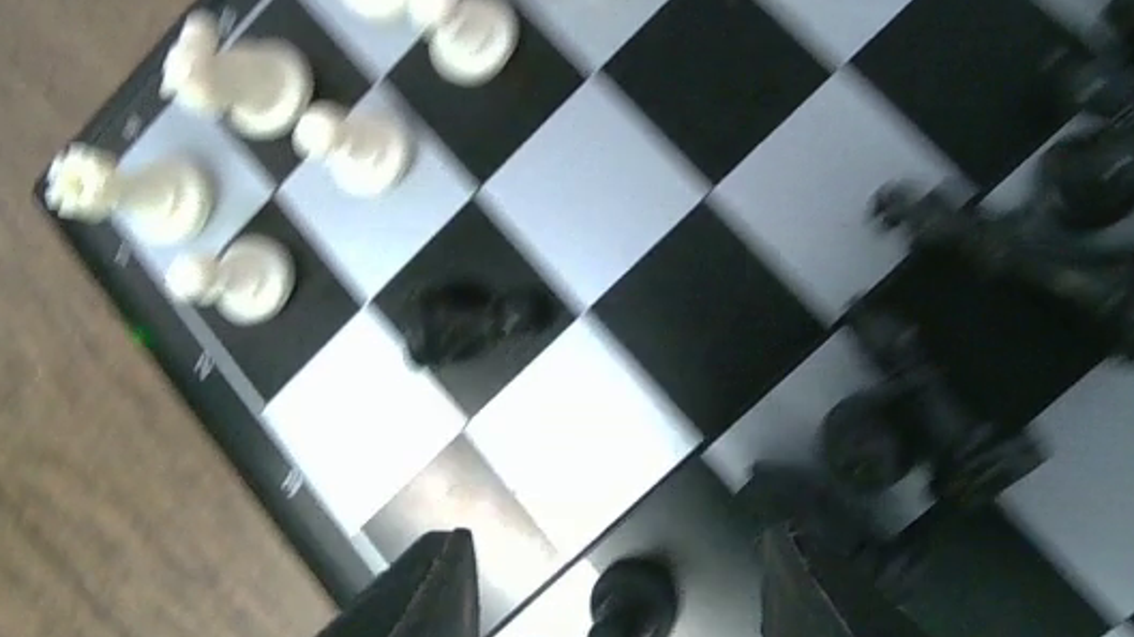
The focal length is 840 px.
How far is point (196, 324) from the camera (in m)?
0.175
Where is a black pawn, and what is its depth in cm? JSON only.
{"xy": [635, 599], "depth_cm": 14.8}
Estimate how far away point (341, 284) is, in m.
0.167
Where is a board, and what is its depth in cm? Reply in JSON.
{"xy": [678, 151], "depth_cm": 15.2}
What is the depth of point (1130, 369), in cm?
13.3
